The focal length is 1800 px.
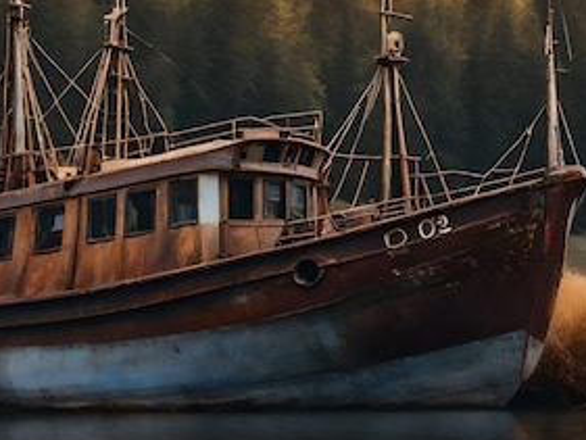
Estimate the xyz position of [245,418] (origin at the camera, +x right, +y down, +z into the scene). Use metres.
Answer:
(-0.87, 3.61, 32.72)

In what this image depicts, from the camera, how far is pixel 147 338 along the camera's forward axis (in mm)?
34065

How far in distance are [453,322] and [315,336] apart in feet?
8.57

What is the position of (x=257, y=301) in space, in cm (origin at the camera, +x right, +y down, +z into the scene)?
(-66, 150, 3324)

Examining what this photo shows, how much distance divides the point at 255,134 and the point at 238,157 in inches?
25.5

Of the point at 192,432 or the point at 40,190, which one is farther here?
the point at 40,190

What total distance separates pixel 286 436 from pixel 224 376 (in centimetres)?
539

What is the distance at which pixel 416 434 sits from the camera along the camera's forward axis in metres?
29.4

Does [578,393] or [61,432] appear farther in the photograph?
[578,393]

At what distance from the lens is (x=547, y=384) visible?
120 feet

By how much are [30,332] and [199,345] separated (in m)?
3.65

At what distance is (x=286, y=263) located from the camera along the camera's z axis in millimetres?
32975

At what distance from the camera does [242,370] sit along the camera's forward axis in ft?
112

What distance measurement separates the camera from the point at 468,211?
33.4 meters

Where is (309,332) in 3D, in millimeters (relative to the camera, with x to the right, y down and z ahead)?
(309, 2098, 33541)

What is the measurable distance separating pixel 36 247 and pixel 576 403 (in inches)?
440

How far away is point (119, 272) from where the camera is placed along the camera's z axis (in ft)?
112

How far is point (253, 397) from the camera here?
34.2 m

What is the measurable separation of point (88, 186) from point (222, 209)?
2.80m

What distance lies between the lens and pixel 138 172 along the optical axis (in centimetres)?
3396

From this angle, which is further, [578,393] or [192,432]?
[578,393]
